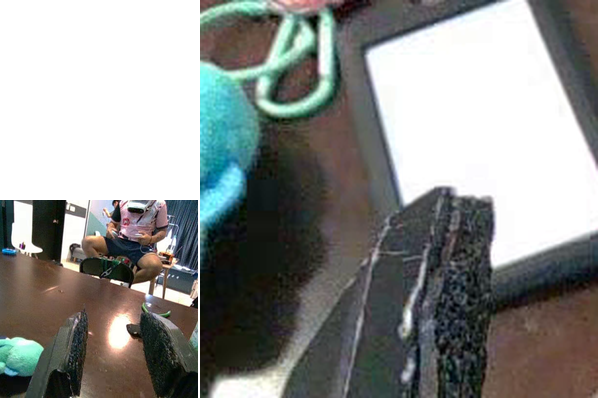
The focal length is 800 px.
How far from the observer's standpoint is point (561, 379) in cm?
17.4

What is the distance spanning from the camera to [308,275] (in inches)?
7.85

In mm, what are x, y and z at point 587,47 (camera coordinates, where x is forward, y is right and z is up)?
(220, 53, 43)

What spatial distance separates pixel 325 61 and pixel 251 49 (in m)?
0.03

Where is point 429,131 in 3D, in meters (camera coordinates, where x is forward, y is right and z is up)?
(0.209, 0.008, 0.018)

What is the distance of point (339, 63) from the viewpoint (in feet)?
0.77

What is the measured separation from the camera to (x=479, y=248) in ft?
0.33

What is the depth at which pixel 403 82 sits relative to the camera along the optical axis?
0.22m

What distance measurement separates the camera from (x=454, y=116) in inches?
8.22

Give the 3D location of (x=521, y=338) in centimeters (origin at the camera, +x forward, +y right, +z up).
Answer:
(18.1, 2.7, -3.1)

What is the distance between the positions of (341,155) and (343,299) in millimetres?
131

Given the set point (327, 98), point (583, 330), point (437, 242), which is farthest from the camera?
point (327, 98)

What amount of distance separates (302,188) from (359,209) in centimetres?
1.8

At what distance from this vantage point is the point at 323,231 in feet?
0.67

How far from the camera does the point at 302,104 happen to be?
22.5 centimetres

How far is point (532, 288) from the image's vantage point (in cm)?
18.4

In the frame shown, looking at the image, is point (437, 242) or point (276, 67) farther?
point (276, 67)

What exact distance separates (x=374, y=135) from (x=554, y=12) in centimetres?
6.3

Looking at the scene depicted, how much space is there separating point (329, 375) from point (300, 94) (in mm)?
163

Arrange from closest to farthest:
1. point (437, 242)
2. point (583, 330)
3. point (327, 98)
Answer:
point (437, 242)
point (583, 330)
point (327, 98)

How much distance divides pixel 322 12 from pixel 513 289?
0.11 metres

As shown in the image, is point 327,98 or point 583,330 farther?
point 327,98
